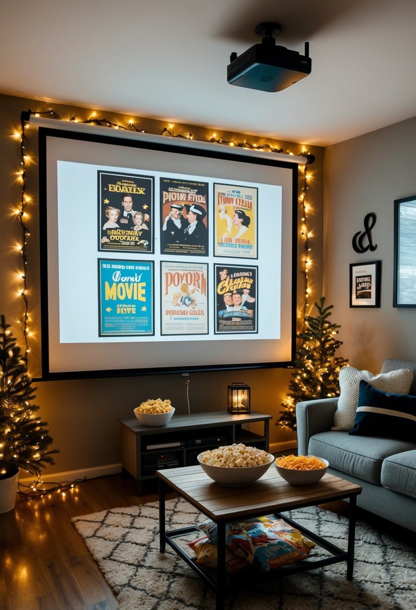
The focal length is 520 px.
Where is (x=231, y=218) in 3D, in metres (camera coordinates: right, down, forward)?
(0.20, -0.74, 4.46)

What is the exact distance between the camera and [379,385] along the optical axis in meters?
3.63

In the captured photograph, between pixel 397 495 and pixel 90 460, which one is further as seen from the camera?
pixel 90 460

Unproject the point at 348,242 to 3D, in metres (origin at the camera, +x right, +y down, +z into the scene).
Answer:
(1.28, -0.57, 4.80)

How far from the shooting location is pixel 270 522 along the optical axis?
9.00 feet

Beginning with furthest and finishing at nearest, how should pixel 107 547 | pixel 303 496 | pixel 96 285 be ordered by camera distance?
pixel 96 285, pixel 107 547, pixel 303 496

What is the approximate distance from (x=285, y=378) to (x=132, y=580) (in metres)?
2.66

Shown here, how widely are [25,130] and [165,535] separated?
2855 mm

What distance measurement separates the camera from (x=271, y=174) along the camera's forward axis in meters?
4.66

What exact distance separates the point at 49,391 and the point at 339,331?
2.64m

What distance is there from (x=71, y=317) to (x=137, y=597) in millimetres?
2069

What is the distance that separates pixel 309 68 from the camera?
2783 millimetres

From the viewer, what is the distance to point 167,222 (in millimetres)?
4215

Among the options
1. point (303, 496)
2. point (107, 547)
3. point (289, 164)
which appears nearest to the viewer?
point (303, 496)

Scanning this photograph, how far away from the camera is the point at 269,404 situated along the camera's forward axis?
477 centimetres

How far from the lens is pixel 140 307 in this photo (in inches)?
163

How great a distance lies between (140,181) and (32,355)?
156cm

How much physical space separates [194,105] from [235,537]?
298 centimetres

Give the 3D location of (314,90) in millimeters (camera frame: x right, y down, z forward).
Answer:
(733, -1470, 3596)

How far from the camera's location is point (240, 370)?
4.61 meters

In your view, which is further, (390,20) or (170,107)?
(170,107)

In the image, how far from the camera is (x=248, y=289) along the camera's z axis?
4.57m

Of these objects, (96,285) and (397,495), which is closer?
(397,495)
